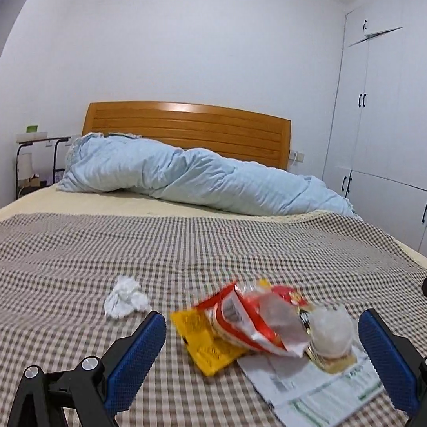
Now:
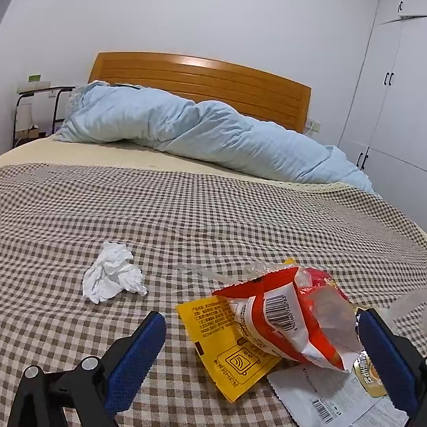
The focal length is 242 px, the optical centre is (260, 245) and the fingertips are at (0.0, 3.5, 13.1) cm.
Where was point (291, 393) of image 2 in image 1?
[255, 372]
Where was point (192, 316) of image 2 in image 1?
[181, 322]
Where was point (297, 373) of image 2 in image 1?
[261, 359]
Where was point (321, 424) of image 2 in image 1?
[278, 394]
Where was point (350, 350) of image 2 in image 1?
[301, 341]
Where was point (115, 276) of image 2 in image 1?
[128, 300]
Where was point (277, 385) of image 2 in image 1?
[244, 367]
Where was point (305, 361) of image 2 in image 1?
[268, 351]
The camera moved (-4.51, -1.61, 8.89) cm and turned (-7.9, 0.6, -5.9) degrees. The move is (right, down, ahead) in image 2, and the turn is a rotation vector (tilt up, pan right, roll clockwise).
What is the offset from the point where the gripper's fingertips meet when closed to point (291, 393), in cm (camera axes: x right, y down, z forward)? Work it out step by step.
In image 1: (255, 372)
Lens distortion: too large to triangulate
Depth by eye ~ 16.5 cm
Right of the camera ~ 2.4 cm
Down from the camera ~ 11.8 cm
From the fingertips = (right, down, depth) - fingertips = (2.4, 11.8, 16.5) - (0.0, 3.5, 13.1) = (2.4, 8.3, 3.4) cm
If I closed now, would that point be between the fingertips? no
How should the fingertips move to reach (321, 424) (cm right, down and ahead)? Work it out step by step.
In image 1: (278, 394)
Lens distortion: too large to triangulate
Depth by eye ~ 14.3 cm
Right of the camera ~ 4.7 cm
Down from the camera ~ 13.7 cm
From the fingertips = (right, down, depth) - fingertips = (4.7, 13.7, 14.3) - (0.0, 3.5, 13.1) = (4.7, 10.2, 1.2) cm
If I closed now, would that point be between the fingertips? no
